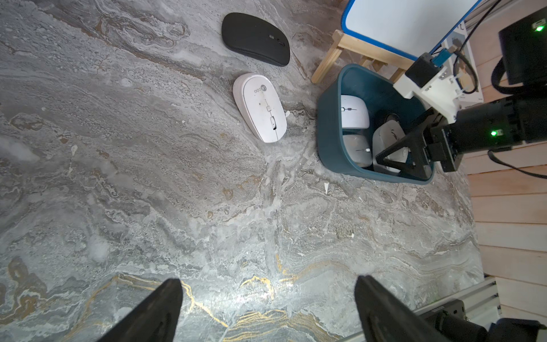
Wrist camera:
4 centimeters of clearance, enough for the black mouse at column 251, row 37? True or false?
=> false
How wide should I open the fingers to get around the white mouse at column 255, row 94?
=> 5.8 centimeters
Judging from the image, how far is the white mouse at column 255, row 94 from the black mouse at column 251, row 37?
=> Roughly 9.0 centimeters in a straight line.
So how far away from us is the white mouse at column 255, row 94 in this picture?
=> I'd say 25.5 centimeters.
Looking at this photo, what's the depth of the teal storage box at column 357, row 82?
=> Approximately 33.2 centimeters.
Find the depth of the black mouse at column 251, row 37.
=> The black mouse at column 251, row 37 sits about 27.8 centimeters away.
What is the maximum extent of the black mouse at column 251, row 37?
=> Looks like 10.6 centimeters.
